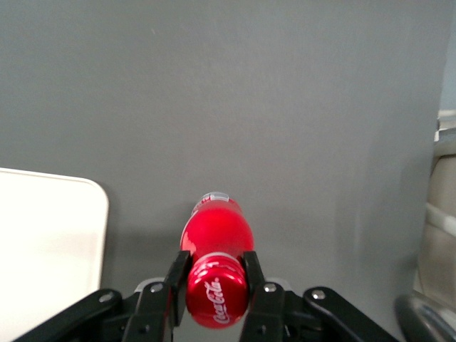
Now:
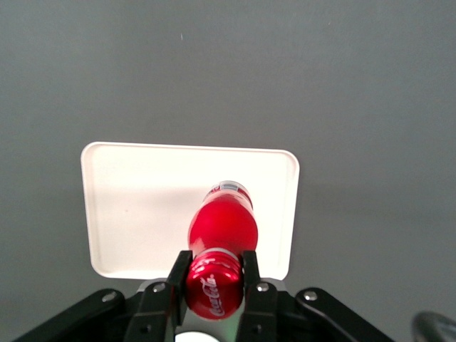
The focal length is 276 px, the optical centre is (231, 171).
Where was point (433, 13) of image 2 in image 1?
[274, 37]
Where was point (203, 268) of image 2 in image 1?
moved
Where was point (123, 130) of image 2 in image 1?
out of view
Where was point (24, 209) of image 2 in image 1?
out of view
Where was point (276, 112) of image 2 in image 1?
[83, 130]
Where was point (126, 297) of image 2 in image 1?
on the gripper
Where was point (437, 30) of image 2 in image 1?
[281, 56]
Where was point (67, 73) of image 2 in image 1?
out of view
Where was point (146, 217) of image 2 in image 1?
out of view
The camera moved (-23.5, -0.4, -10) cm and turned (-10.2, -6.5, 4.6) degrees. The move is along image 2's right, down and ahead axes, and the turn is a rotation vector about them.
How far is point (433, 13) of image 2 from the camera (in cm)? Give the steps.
Same point in image 1: (274, 37)
Lens distortion: small
With the camera's turn undone = (274, 37) rotated by (10.2, 6.5, -4.6) degrees = (299, -40)
Shift in x = 299 - 433 = -134 px
Pixels from centre = 299 - 231 = 68 px
Depth = (focal length * move right - pixels from centre * move ahead) / shift = (276 * (-23.5) - 68 * (-10)) / (-134) = (-6486 - (-680)) / (-134) = -5806 / (-134) = 43.3 cm
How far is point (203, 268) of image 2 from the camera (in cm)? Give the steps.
Same point in image 1: it moved, so can't triangulate
Depth by eye: about 12.1 cm
